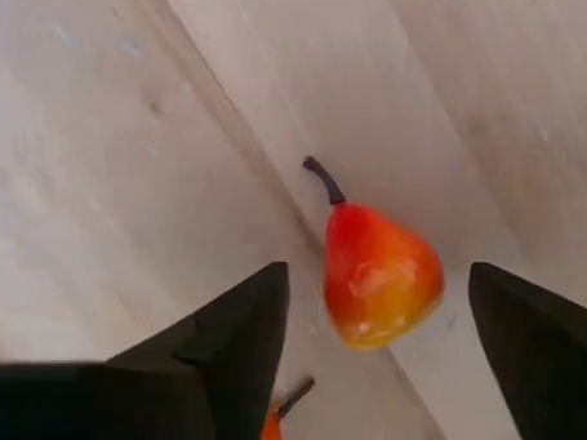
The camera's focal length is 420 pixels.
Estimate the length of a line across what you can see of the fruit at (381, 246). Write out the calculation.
True size ≈ 2.3 cm
Endpoints: (327, 255), (422, 240)
Apparent size = √((422 − 327)² + (255 − 240)²) = 96 px
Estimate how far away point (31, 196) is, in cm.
11.0
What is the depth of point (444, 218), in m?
0.112
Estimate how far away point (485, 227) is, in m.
0.113
